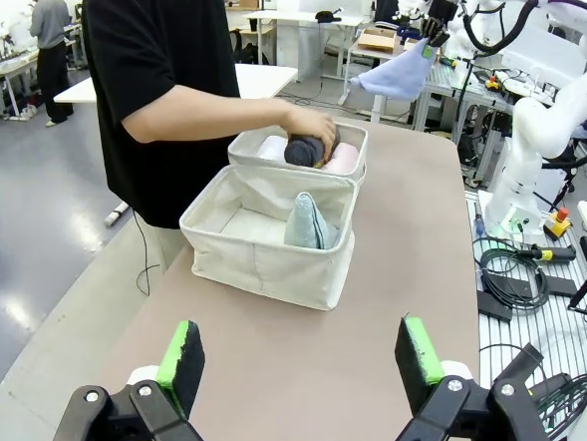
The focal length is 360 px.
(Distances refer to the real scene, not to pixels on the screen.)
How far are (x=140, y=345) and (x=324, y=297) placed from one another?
12.63 inches

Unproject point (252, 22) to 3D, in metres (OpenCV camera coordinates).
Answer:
(-0.427, -2.096, 3.417)

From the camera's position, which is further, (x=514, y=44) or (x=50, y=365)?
(x=514, y=44)

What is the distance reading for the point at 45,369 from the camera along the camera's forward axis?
50.60 inches

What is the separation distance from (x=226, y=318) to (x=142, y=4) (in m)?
0.59

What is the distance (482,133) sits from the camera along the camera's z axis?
8.200 feet

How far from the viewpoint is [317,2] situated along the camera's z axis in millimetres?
3445

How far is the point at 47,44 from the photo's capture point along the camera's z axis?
263.2 centimetres

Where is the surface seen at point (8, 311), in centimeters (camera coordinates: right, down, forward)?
(-158.8, 49.5, 151.6)

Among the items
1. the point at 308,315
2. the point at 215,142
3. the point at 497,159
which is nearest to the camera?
the point at 308,315

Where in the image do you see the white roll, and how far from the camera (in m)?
(270,145), 0.892 m

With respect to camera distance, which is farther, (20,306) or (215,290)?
(20,306)

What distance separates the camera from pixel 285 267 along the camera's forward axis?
0.57 meters

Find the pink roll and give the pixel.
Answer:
(344, 160)

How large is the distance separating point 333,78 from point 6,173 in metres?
3.74

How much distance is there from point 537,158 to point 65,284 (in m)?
2.20

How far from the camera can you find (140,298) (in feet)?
5.46

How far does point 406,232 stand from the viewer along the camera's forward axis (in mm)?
771

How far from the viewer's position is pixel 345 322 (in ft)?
1.95
